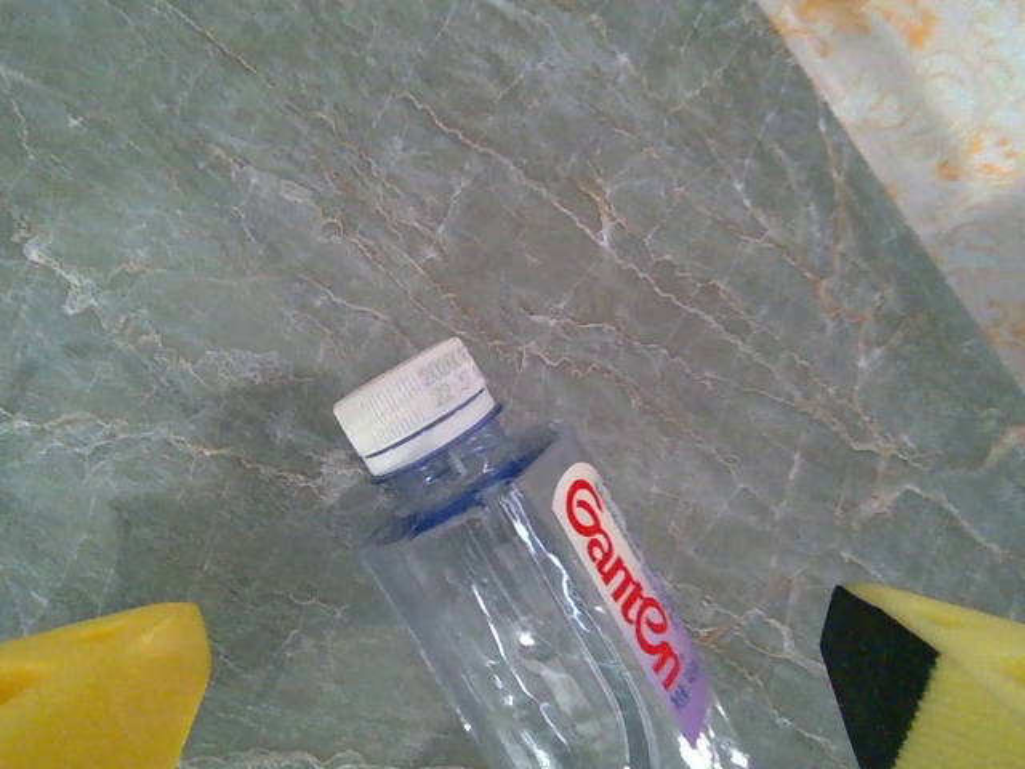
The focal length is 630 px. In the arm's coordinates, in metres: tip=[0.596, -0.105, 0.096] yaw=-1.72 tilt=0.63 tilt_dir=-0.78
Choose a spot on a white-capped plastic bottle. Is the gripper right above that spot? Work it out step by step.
White-capped plastic bottle: at (564, 660)
Where the gripper would land: (457, 577)
Error right in the picture ≈ 0.020 m
Error up in the picture ≈ -0.017 m
Picture right, in the arm's axes = (cos(yaw), sin(yaw)) = (cos(-1.72), sin(-1.72)) = (-0.149, -0.989)
Picture up, in the arm's axes = (-sin(yaw), cos(yaw)) = (0.989, -0.149)
Move = error right × picture right + error up × picture up = 0.020 × (-0.149, -0.989) + (-0.017) × (0.989, -0.149) = (-0.020, -0.017) m
New position = tip + move = (0.596, -0.105) + (-0.020, -0.017) = (0.576, -0.122) m
Length of the move = √((-0.020)² + (-0.017)²) = 0.026 m
Lined up (within 0.02 m)? 0.026 ≥ 0.02, so no
